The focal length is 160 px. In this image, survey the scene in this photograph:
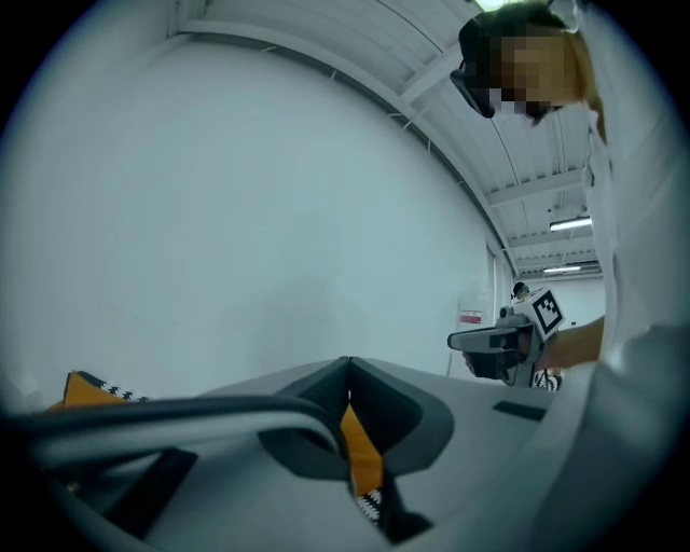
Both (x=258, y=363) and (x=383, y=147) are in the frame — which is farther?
(x=383, y=147)

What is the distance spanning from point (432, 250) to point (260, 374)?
3.891ft

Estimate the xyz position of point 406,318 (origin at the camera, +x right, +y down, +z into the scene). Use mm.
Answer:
(332, 230, 841)

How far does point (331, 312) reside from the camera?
61.8cm

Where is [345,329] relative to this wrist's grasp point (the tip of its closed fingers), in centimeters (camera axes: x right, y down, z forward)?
(-1.0, 16.2, 53.3)

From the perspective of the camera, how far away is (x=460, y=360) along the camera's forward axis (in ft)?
3.649

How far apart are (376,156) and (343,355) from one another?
1107mm

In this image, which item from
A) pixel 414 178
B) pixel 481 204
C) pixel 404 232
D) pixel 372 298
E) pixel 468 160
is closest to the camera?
pixel 372 298

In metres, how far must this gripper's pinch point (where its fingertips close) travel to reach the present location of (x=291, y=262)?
0.501

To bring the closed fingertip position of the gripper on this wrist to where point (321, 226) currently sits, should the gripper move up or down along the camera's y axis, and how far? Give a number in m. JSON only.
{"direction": "up", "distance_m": 0.252}

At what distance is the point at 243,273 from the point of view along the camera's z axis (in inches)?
18.52

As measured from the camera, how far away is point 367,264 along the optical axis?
0.731 meters

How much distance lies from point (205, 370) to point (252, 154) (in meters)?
0.788

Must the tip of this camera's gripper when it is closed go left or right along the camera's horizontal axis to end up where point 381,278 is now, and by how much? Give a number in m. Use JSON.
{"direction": "right", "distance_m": 0.160}

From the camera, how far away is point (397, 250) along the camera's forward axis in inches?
33.48

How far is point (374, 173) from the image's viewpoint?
32.83 inches

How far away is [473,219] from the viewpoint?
5.650ft

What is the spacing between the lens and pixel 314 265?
601 mm

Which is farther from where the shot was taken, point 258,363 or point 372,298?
point 372,298

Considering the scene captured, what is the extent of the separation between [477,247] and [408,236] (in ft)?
4.703

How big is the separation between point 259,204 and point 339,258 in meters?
0.366

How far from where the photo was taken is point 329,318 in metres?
0.611

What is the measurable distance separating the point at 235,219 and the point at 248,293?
25.4 centimetres

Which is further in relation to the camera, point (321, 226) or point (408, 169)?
point (408, 169)

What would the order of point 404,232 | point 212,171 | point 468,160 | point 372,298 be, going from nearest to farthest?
point 212,171 → point 372,298 → point 404,232 → point 468,160

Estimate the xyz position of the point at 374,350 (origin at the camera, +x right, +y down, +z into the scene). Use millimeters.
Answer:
(132, 345, 708)

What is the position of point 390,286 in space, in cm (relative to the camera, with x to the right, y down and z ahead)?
(22.5, 4.9, 79.9)
